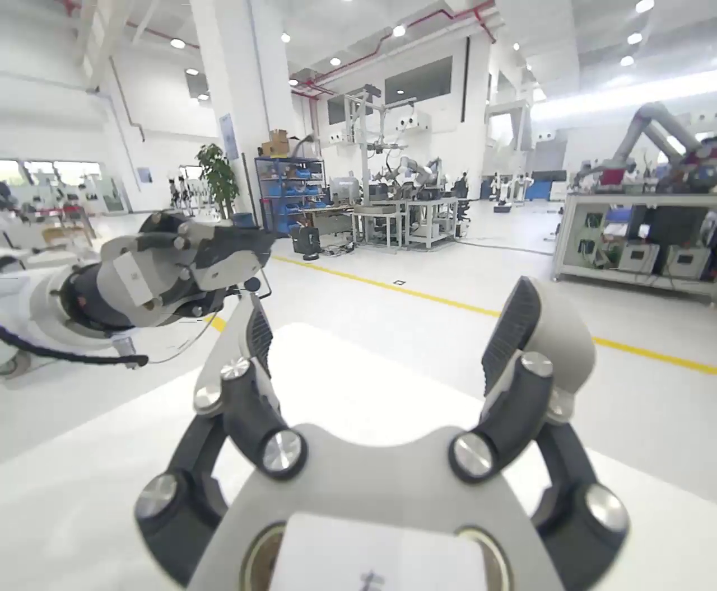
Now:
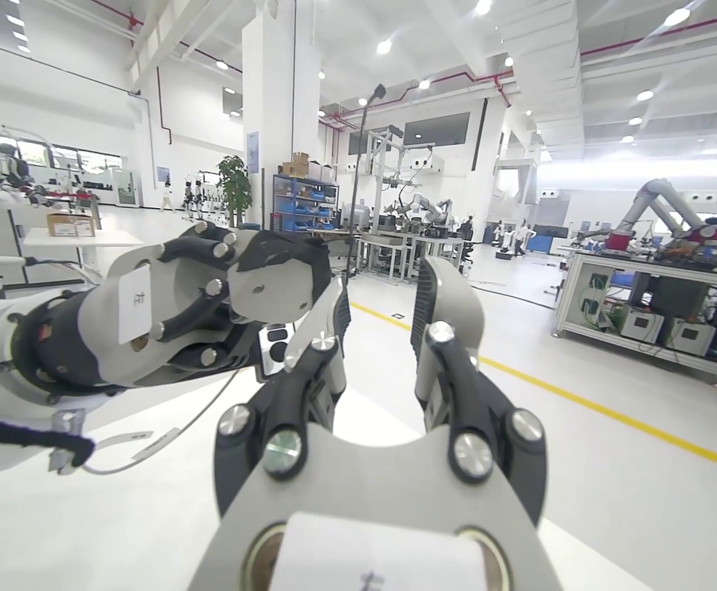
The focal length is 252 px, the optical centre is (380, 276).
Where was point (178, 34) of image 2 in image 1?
[122, 15]
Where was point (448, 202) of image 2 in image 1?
[437, 161]
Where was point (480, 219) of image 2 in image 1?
[475, 174]
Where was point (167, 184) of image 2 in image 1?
[150, 185]
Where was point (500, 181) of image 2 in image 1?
[492, 129]
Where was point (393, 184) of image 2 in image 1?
[378, 150]
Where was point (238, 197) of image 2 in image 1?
[224, 188]
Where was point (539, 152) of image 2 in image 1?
[531, 91]
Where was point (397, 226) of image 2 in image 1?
[389, 194]
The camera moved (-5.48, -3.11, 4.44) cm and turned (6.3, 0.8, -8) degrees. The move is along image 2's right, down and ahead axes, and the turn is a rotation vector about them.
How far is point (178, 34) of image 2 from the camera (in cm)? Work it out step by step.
In image 1: (122, 15)
Lens distortion: small
Corrected for the turn = (122, 15) rotated by (-6.3, -0.8, 8) degrees = (176, 35)
Disparity in x = 176 - 178 = -2 px, too small to triangulate
Depth by eye ~ 437.4 cm
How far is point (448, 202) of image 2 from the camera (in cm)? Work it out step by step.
In image 1: (437, 161)
Lens distortion: small
Corrected for the turn = (437, 161) rotated by (-6.3, -0.8, 8) degrees = (444, 201)
Disparity in x = 444 - 448 = -4 px, too small to triangulate
Depth by eye ~ 422.3 cm
